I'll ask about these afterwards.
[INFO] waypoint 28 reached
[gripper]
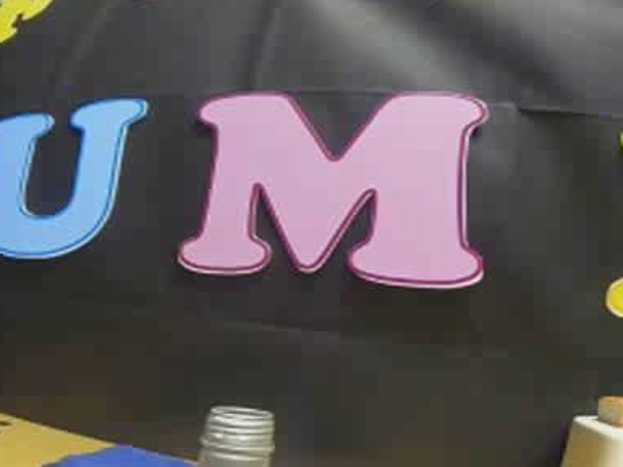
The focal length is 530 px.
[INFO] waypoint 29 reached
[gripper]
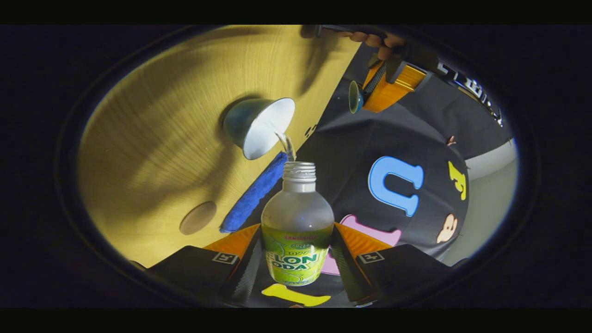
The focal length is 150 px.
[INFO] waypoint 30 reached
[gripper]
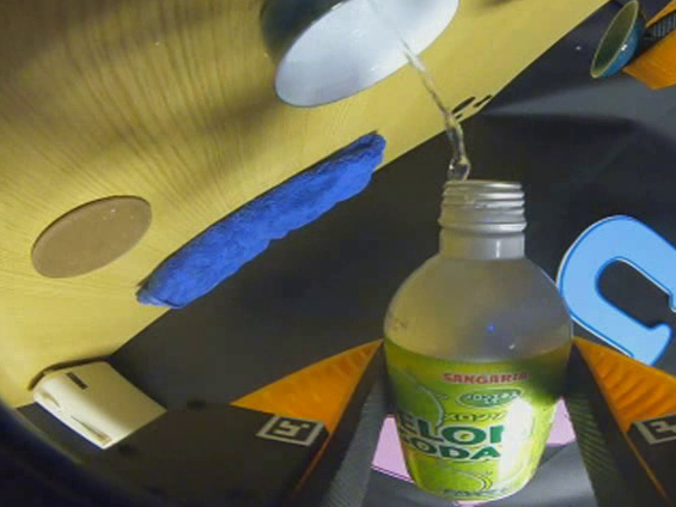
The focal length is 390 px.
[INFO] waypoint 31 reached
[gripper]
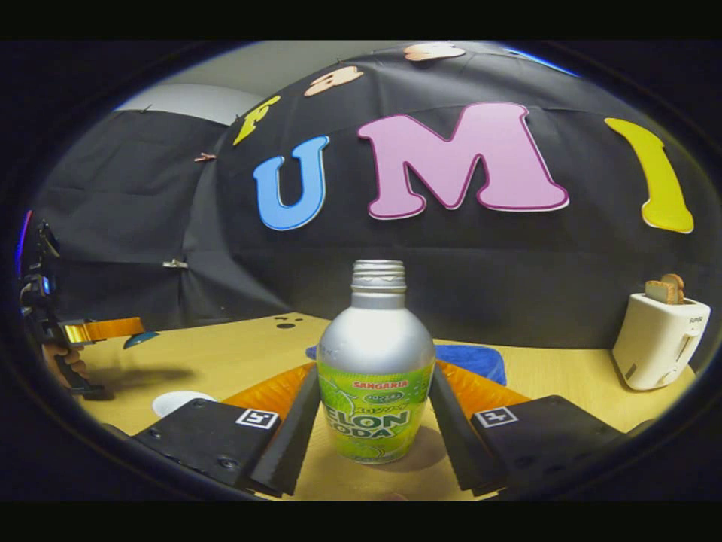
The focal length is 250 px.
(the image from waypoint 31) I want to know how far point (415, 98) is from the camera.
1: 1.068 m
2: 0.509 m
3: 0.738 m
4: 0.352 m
4
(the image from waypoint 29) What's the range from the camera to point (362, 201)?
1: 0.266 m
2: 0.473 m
2
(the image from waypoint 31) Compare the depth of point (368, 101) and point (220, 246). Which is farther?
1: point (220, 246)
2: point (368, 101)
1
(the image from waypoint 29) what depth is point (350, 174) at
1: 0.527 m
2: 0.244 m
1
